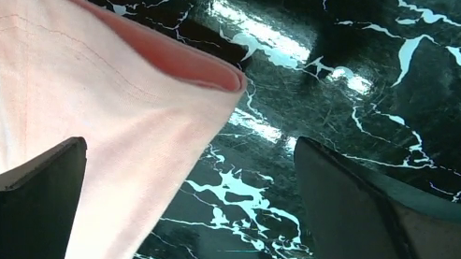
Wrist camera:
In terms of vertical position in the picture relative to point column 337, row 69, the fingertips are further down.
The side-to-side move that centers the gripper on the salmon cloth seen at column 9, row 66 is 95 mm left.
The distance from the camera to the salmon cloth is 193 mm.
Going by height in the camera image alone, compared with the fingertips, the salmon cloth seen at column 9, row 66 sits higher.
